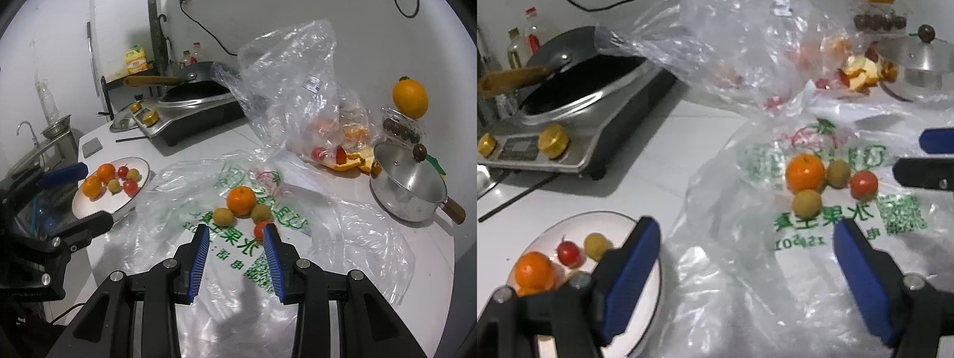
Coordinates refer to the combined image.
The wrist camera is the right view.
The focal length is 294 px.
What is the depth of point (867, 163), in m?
0.297
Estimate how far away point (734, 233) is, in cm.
21.9
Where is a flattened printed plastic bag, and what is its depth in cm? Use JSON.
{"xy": [794, 284], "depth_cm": 20.8}
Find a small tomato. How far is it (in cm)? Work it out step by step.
Position in the image: (864, 184)
Edge pixels: (862, 202), (865, 169)
Span in the image = sqrt((865 - 862)^2 + (202 - 169)^2) = 33 px
True span ≈ 3.0 cm
Depth = focal length * true span / span in the image = 294 * 3.0 / 33 = 26.7 cm
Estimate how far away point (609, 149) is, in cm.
38.1
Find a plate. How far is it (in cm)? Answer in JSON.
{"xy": [631, 346], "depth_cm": 15.4}
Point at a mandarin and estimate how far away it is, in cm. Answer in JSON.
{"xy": [804, 172], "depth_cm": 27.0}
